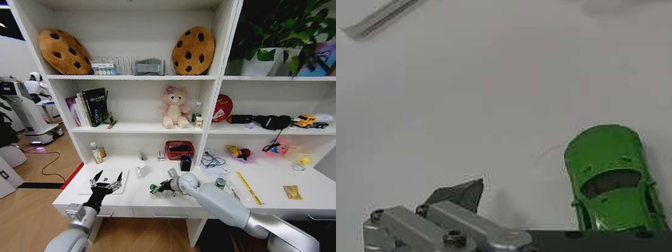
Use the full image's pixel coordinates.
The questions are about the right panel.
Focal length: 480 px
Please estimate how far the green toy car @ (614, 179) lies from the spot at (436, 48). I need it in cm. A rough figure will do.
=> around 16 cm
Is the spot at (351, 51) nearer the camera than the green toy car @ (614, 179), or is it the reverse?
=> the green toy car @ (614, 179)
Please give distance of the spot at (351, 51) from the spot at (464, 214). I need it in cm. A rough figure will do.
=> around 23 cm
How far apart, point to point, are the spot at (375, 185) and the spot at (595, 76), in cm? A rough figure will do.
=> around 13 cm
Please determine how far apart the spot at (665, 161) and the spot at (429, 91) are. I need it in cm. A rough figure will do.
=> around 15 cm
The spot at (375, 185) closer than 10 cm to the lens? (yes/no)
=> no
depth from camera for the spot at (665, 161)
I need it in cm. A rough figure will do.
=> around 23 cm
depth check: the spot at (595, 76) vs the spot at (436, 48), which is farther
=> the spot at (436, 48)
